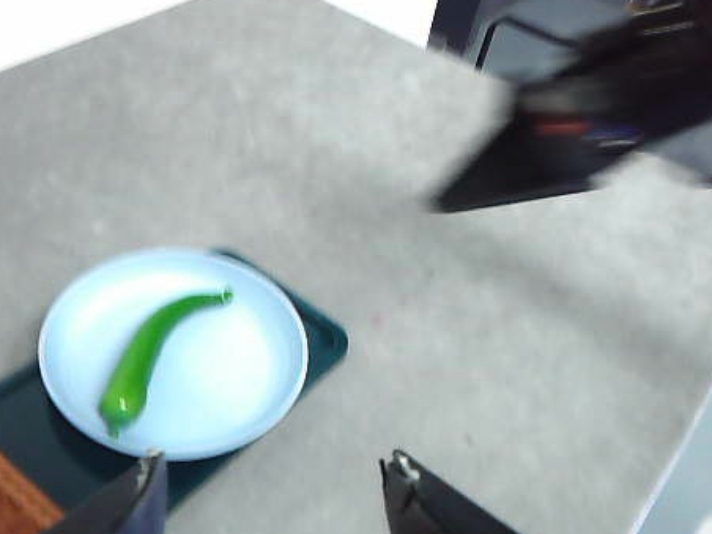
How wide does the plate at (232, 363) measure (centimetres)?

20.4 centimetres

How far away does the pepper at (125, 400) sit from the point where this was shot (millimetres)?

513 millimetres

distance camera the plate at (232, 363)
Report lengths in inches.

22.6 inches

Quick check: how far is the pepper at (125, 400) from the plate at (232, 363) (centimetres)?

9.8 centimetres

